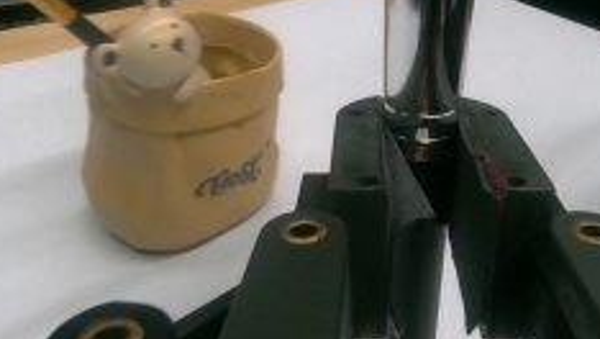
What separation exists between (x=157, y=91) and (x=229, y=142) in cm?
3.8

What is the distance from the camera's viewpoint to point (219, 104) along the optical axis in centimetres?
21.1

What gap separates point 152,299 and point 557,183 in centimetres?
21.9

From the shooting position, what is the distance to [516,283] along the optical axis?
69mm

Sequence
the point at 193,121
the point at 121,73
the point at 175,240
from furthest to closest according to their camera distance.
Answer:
1. the point at 175,240
2. the point at 193,121
3. the point at 121,73

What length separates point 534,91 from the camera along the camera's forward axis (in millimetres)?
394

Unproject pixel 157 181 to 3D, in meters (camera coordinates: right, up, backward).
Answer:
(-0.053, -0.004, -0.219)

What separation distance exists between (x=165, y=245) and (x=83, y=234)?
0.133 feet

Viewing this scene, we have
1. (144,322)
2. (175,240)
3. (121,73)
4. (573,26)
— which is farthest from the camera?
(573,26)

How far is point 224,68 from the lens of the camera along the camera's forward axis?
0.265 metres

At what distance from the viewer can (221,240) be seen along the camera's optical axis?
252 millimetres

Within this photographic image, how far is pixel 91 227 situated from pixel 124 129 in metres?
0.063

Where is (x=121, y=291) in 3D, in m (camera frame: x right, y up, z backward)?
(-0.067, -0.046, -0.227)

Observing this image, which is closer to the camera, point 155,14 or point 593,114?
point 155,14

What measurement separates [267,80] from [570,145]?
0.215 m

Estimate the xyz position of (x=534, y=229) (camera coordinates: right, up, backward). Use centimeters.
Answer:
(2.9, -0.7, -6.6)

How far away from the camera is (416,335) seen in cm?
10.1

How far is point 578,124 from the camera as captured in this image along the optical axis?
35.9 cm

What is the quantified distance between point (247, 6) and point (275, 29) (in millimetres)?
89

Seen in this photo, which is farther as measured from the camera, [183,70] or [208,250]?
[208,250]

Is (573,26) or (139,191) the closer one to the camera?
(139,191)

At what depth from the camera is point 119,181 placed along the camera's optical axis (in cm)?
22.5

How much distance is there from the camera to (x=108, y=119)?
214 mm
